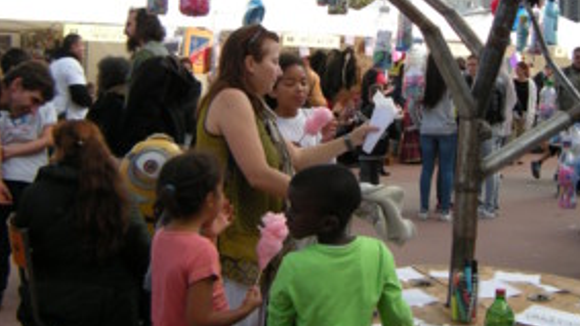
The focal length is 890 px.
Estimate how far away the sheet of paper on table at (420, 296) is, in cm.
342.8
